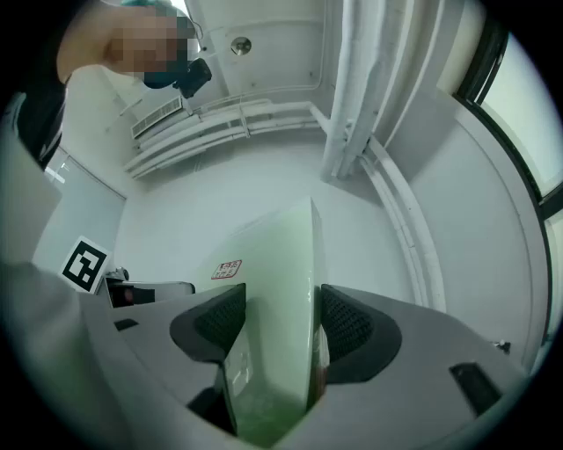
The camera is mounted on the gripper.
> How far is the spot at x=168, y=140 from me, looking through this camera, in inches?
45.8 inches.
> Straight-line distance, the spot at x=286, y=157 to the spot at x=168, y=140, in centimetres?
150.5 centimetres.
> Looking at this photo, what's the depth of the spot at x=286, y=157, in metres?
1.591 metres.
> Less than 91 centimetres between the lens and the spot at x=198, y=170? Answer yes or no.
No.
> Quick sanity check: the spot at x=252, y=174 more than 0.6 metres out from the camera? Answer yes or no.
Yes.
